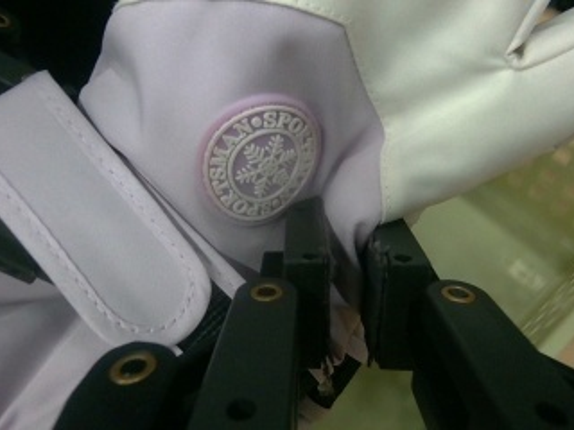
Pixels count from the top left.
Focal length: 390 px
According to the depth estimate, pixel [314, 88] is 8.1 centimetres from the camera.
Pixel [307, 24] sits 7.2 centimetres from the camera.
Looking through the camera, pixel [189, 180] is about 8.3 centimetres away.
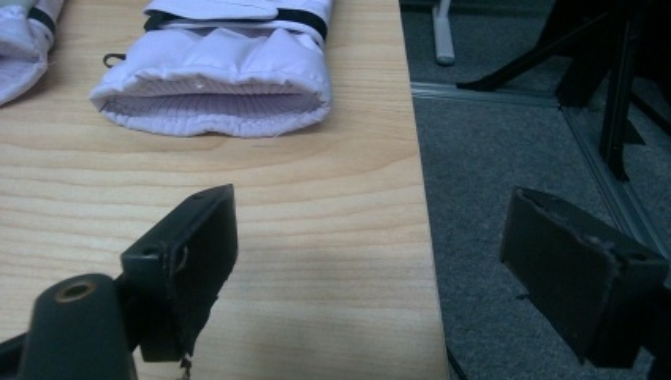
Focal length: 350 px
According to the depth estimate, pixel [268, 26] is 18.0 centimetres from the camera.
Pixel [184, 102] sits 16.8 centimetres from the camera.
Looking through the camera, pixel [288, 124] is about 16.6 centimetres away.
